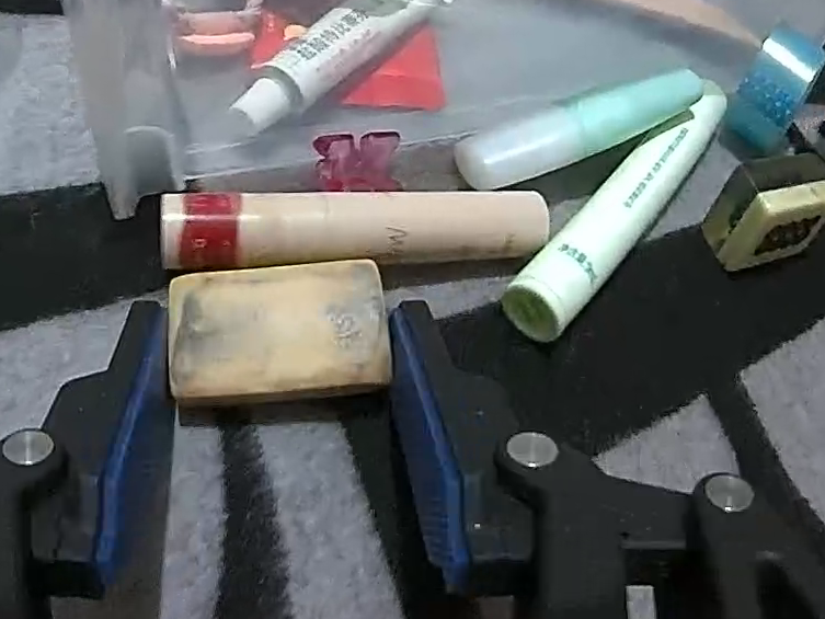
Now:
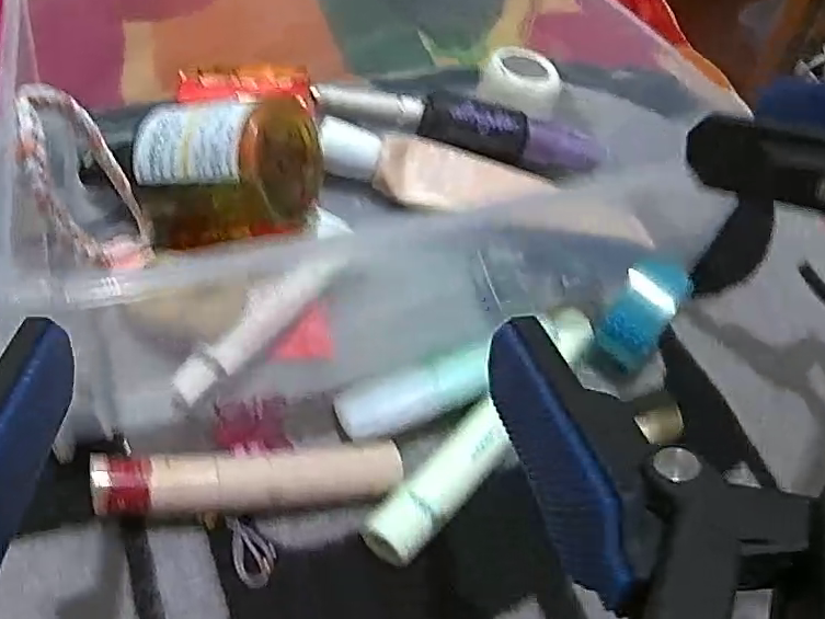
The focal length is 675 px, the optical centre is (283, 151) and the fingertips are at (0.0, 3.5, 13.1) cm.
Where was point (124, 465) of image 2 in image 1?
[206, 202]
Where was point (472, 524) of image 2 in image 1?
[623, 303]
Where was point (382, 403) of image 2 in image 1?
[516, 144]
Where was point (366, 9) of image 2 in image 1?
out of view
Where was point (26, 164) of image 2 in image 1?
out of view
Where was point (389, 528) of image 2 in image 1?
[541, 284]
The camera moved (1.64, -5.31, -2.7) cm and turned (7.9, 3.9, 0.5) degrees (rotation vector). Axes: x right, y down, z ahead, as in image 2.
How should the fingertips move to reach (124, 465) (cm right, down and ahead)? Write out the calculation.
Match in image 1: (206, 202)
Lens distortion: too large to triangulate
Depth by eye ≈ 15.6 cm
Right of the camera ≈ -4.1 cm
Down from the camera ≈ 8.0 cm
From the fingertips = (right, down, depth) - fingertips = (-4.1, 8.0, 15.6) - (0.0, 3.5, 13.1) = (-4.1, 4.5, 2.5) cm
If I closed now, would that point be between the fingertips? no
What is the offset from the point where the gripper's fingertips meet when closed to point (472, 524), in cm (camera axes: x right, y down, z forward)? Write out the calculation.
Match in image 1: (623, 303)
Lens distortion: too large to triangulate
Depth by eye ≈ 16.5 cm
Right of the camera ≈ 5.4 cm
Down from the camera ≈ 10.6 cm
From the fingertips = (right, down, depth) - fingertips = (5.4, 10.6, 16.5) - (0.0, 3.5, 13.1) = (5.4, 7.1, 3.4) cm
If I closed now, would that point be between the fingertips? no
